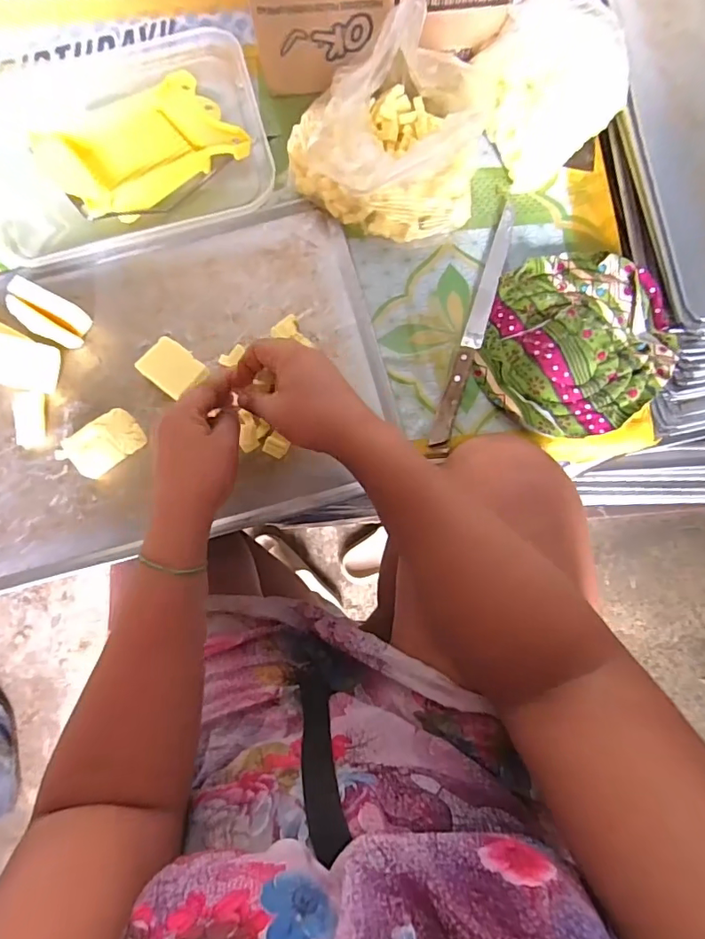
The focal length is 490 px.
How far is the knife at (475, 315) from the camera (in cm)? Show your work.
Opposite edges: (512, 209), (434, 459)
Actual size across the view: about 26.0 cm
Size in the image = sqrt((512 - 434)^2 + (459 - 209)^2) = 262 px
Distance = focal length * actual size / size in the image = 490 * 26.0 / 262 = 48.6 cm
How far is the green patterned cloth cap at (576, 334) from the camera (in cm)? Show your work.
Opposite edges: (475, 358), (677, 357)
Actual size across the view: about 19.5 cm
Size in the image = sqrt((677 - 475)^2 + (358 - 357)^2) = 202 px
Distance = focal length * actual size / size in the image = 490 * 19.5 / 202 = 47.3 cm
